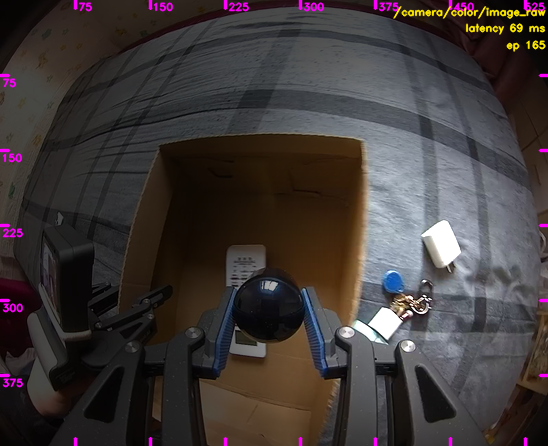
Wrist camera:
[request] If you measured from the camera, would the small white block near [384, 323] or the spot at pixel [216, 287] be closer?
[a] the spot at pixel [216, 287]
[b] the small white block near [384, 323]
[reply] b
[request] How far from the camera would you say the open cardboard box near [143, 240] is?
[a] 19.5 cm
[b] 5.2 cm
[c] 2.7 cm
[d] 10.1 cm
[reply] a
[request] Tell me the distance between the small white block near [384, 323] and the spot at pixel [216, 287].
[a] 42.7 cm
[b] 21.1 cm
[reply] b
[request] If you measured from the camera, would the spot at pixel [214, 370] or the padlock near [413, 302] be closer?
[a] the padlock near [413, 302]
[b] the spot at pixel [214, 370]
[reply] b
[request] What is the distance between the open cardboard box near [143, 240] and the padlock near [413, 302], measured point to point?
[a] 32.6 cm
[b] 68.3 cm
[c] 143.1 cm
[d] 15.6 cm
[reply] a
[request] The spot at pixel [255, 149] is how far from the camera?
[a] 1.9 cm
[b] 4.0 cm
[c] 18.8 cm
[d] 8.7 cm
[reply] c
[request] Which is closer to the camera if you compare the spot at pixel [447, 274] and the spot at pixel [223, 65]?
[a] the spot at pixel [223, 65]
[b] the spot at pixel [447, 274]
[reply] b
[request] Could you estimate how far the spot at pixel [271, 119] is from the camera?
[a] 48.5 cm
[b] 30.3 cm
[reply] b
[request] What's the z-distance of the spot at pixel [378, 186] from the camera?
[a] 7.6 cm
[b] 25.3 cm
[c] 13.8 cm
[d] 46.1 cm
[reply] b
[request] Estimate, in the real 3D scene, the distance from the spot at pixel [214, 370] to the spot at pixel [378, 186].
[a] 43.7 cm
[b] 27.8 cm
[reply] b
